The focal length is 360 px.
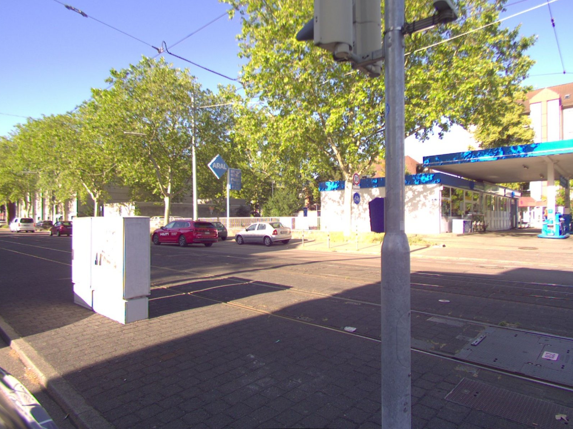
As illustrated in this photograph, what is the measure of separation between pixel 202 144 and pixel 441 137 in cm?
2657

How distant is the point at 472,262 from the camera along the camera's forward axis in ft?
40.5

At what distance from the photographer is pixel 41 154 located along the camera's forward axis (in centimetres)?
4136

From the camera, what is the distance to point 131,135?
26.9 m

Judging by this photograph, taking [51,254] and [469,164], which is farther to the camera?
[469,164]

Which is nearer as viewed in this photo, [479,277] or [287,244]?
[479,277]

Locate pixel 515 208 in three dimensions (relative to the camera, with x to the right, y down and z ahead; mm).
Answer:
(26232, -694, 39915)

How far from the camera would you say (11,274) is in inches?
379

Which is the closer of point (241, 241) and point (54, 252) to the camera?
point (54, 252)

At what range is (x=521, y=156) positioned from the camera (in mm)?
19069

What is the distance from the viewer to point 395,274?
8592mm

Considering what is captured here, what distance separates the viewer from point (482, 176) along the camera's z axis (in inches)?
1099

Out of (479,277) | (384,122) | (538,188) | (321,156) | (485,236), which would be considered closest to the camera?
(384,122)

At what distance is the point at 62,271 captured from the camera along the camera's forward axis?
398 inches

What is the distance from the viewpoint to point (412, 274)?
8.58 meters

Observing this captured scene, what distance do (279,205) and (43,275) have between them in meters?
23.6

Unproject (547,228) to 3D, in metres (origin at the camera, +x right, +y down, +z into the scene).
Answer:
(30.75, 1.62, 40.98)

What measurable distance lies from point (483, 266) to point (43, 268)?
1338cm

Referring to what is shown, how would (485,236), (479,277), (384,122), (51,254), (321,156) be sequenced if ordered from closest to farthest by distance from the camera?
(384,122), (479,277), (51,254), (485,236), (321,156)

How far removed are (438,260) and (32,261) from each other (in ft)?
47.8

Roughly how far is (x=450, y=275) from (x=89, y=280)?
27.6ft

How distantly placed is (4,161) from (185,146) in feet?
158

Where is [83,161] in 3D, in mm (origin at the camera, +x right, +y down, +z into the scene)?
(-21386, -5447, 38641)
